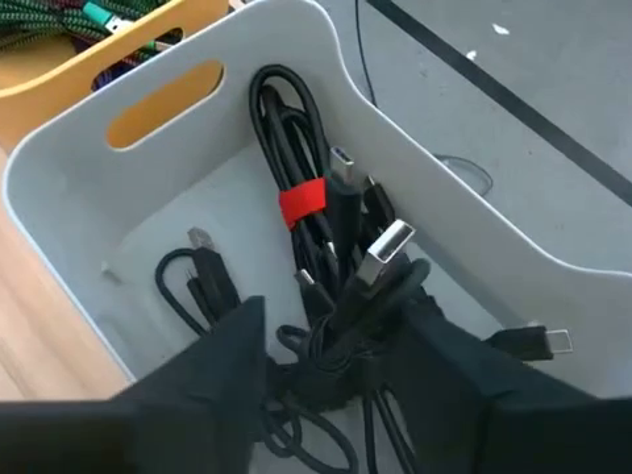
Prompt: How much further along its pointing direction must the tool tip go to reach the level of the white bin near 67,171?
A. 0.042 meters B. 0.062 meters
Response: B

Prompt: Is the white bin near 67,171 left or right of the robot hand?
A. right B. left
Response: B

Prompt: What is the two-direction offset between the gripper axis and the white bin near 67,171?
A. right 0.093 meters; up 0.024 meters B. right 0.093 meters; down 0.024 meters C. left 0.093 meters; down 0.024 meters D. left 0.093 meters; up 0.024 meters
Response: D

